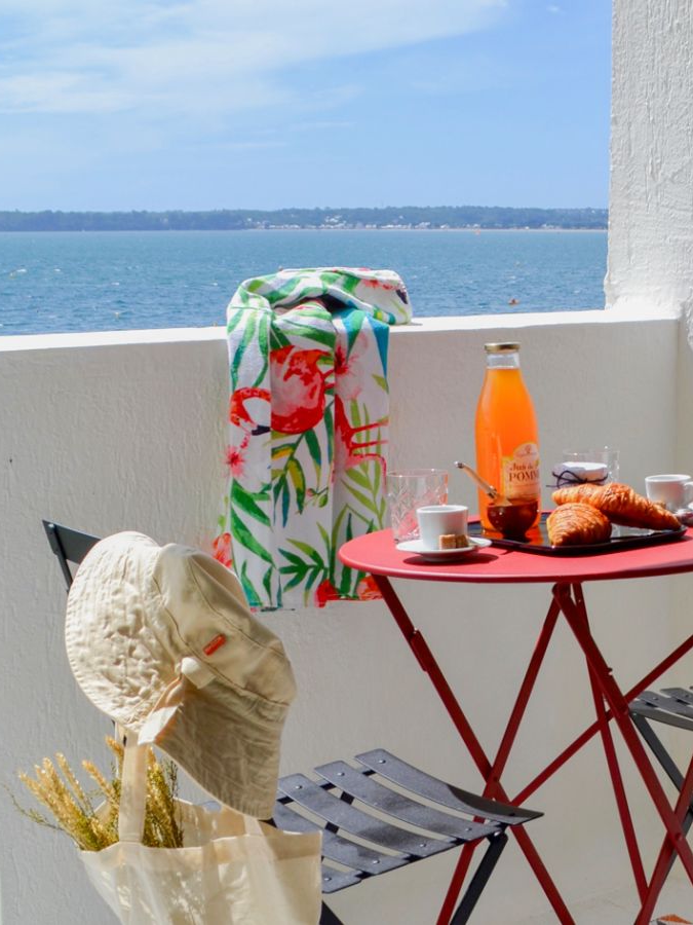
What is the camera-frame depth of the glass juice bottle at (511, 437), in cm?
242.0
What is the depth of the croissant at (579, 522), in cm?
228.7
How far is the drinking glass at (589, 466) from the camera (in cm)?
258.6
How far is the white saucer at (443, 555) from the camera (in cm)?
225.8
